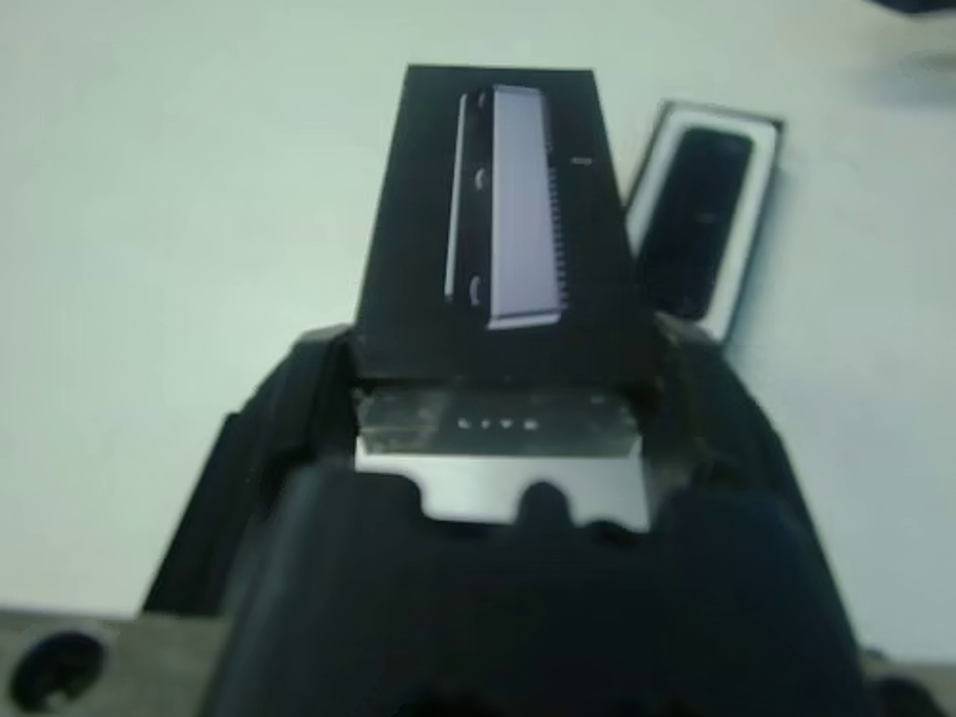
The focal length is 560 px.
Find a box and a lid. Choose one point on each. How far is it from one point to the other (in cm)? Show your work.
Box: at (768, 178), depth ≈ 22.2 cm
Lid: at (502, 235), depth ≈ 11.6 cm
Offset in the image plane ≈ 11.7 cm
Depth offset = 22.2 - 11.6 = 10.6 cm
Distance = √(offset in the image plane² + depth offset²) = √(11.7² + 10.6²) = 15.8 cm
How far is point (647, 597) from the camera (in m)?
0.049
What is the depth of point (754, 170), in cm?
22.3
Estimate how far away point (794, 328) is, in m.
0.209
